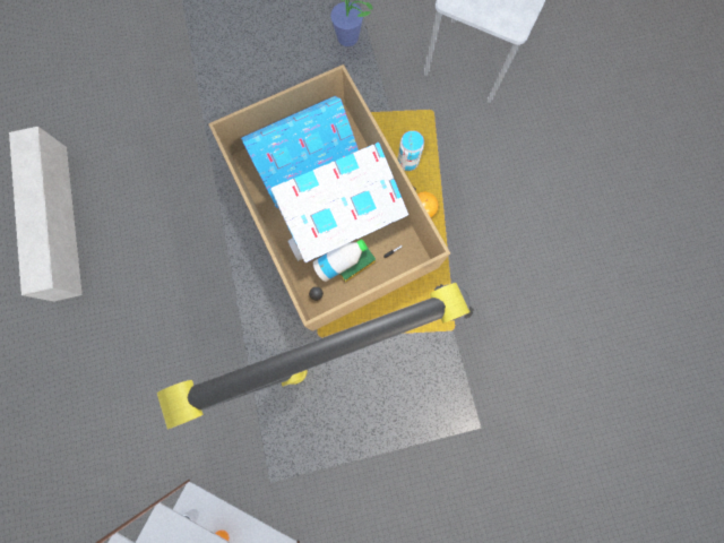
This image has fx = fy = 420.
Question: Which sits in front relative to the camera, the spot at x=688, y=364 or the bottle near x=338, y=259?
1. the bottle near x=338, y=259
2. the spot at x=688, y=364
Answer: 1

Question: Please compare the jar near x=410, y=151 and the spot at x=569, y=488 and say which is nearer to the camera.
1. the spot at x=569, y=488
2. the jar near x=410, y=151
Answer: 2

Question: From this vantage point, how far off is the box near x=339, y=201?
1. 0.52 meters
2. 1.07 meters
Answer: 2

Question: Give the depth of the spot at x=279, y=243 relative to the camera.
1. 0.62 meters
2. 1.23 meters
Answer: 2

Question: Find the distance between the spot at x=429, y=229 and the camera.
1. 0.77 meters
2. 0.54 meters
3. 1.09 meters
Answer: 3

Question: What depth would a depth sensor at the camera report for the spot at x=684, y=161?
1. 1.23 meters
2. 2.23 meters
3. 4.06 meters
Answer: 2

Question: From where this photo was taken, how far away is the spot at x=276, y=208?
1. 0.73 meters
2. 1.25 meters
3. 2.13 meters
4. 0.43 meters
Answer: 2

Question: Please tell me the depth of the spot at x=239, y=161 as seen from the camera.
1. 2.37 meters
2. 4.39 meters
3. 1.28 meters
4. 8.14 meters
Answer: 3

